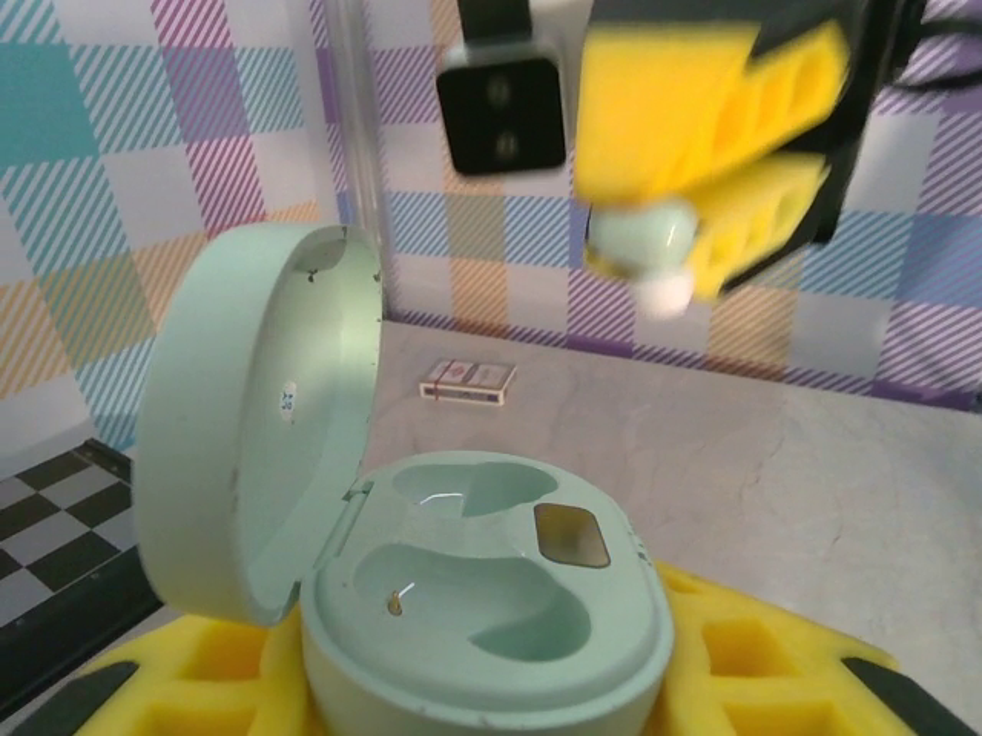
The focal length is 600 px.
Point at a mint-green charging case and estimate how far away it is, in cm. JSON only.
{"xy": [479, 591], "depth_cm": 6.4}
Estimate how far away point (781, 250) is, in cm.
15.5
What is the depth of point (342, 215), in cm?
83.9
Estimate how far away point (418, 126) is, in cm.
78.5
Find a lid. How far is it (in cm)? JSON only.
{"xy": [230, 520], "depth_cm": 4.9}
